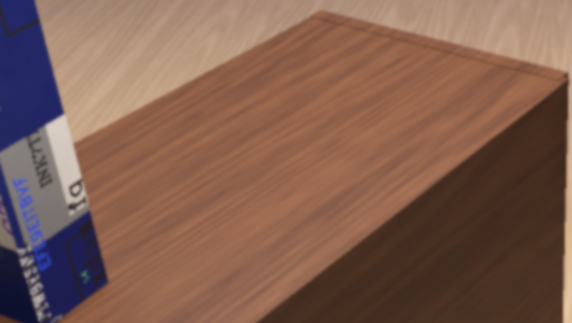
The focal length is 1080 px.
The surface at [571, 236] appears at a camera distance of 85 cm.
The camera depth at the surface at [556, 266] is 63 cm.
Comparing how far the surface at [22, 216] and the surface at [224, 73] are from the camera, the nearer is the surface at [22, 216].
From the look of it, the surface at [503, 68] is 59 cm from the camera.
